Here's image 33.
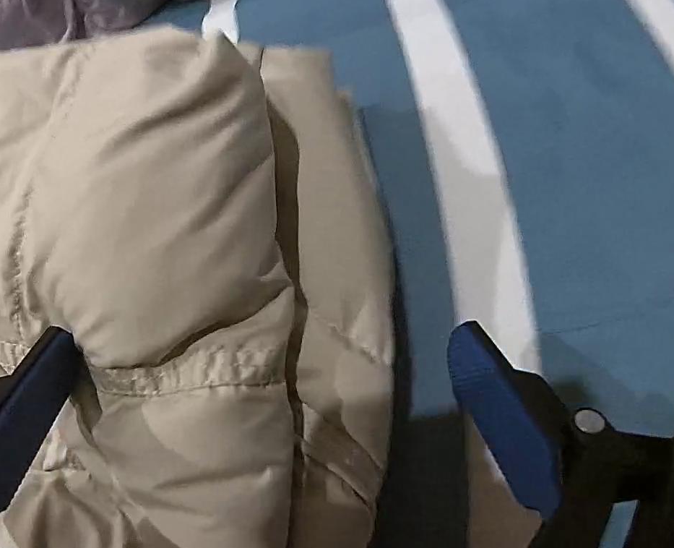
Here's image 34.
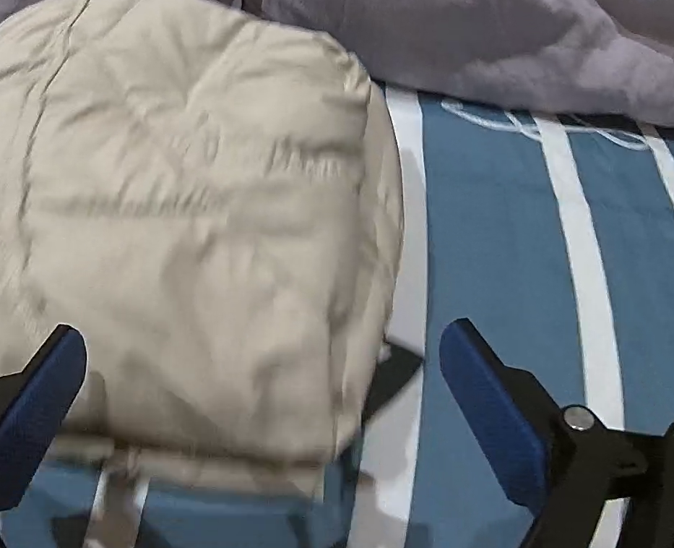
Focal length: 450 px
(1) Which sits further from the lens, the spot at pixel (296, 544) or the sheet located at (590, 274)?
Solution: The sheet located at (590, 274)
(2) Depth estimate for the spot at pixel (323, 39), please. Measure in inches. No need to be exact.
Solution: 8 inches
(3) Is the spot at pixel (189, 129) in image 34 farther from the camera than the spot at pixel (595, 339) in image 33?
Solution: Yes
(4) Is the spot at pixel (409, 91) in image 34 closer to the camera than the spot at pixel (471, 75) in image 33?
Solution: No
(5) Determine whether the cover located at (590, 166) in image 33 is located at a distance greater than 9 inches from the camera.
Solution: No
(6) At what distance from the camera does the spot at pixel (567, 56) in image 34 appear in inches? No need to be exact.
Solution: 11 inches
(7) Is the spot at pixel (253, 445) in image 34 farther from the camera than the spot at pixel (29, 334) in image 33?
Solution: Yes
